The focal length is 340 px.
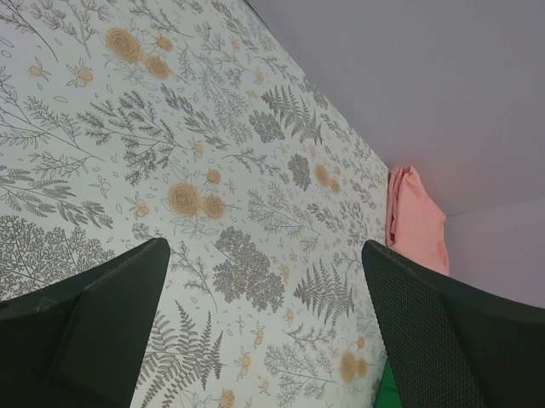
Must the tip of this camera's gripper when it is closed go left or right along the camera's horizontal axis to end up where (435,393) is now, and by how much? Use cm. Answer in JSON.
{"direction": "right", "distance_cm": 4.5}

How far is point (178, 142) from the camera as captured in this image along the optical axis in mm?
385

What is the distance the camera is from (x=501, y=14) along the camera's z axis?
1.648 ft

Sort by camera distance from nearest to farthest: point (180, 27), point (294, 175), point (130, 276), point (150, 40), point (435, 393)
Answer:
1. point (435, 393)
2. point (130, 276)
3. point (150, 40)
4. point (180, 27)
5. point (294, 175)

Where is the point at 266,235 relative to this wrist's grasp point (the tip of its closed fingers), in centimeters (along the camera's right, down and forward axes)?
(0.3, 2.1, 30.4)

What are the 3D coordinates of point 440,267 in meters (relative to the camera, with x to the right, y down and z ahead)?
(0.426, 0.147, 0.808)

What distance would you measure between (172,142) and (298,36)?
1.188 feet

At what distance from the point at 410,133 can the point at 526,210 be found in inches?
15.30

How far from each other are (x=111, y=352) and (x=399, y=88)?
26.75 inches

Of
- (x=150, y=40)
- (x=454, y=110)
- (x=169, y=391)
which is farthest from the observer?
(x=454, y=110)

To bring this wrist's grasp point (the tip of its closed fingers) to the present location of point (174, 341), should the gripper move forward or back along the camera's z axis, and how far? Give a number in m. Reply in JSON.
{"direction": "forward", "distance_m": 0.178}

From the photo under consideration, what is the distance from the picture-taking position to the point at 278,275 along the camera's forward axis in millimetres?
451

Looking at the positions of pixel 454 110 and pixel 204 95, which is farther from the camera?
pixel 454 110

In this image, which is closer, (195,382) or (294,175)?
(195,382)

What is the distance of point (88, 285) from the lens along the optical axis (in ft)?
0.297

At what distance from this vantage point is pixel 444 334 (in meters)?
0.080

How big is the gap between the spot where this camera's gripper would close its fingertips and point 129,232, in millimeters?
215

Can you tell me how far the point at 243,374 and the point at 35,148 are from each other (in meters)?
0.308

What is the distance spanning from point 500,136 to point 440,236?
0.291m

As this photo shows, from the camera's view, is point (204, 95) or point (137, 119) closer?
point (137, 119)

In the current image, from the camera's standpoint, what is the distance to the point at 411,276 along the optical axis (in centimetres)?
9.9

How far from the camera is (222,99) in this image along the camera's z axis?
45.3cm

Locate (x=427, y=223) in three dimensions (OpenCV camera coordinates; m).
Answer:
(0.400, 0.040, 0.819)

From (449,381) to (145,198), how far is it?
1.032 ft

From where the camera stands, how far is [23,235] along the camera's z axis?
25.9 centimetres

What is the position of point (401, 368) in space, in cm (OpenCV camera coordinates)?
(4.4, 5.2, 10.6)

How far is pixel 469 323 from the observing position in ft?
0.232
